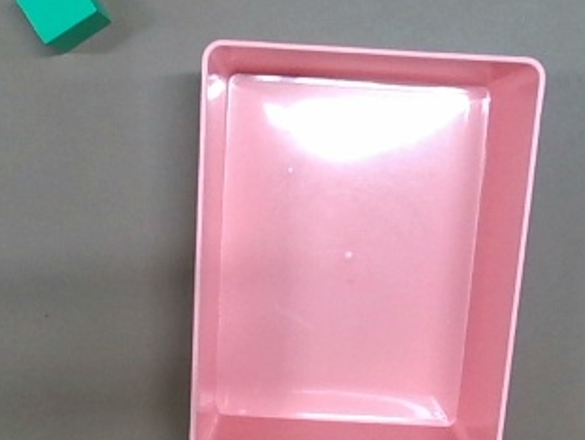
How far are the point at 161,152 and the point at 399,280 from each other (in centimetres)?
23.2

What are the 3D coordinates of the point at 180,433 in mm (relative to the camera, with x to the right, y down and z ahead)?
(-103, 196, 652)

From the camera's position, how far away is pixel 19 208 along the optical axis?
63.2cm

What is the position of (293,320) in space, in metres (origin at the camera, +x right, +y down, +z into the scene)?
(0.001, 0.089, 0.642)

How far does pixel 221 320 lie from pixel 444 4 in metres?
0.322

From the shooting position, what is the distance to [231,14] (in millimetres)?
617

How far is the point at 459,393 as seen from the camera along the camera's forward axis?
64.4 centimetres

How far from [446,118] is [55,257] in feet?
1.166

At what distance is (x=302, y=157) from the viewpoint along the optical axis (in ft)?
2.060

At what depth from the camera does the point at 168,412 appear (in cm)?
65.0

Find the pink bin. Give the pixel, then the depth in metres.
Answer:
(351, 267), 0.637 metres

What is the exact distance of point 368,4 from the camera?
0.617m

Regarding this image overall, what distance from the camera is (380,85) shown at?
622 millimetres

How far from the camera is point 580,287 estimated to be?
2.100ft

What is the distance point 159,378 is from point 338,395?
16.3 cm
